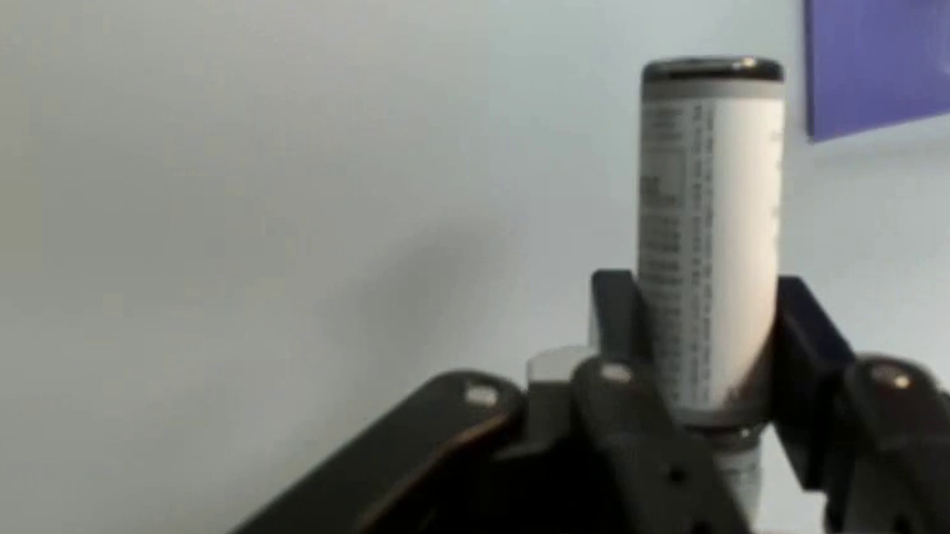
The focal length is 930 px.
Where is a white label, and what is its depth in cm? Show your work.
Position in the image: (713, 140)
Edge pixels: (705, 426), (713, 99)
Size in the image = sqrt((713 - 705)^2 + (426 - 99)^2) = 327 px
Real size ≈ 5.4 cm
Distance = focal length * real size / size in the image = 930 * 5.4 / 327 = 15.4 cm
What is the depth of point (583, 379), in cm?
12.6
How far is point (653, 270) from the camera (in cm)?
15.7
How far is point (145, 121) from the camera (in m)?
0.226
